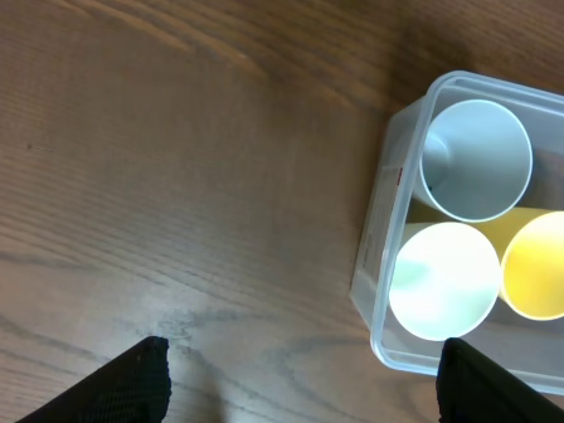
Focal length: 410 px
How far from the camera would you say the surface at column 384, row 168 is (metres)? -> 0.320 metres.
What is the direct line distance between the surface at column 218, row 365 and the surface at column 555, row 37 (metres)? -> 0.402 metres.
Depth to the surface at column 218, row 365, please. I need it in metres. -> 0.338 metres.
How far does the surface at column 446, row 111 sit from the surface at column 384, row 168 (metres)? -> 0.073 metres.
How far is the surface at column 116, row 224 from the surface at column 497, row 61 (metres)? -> 0.341 metres.
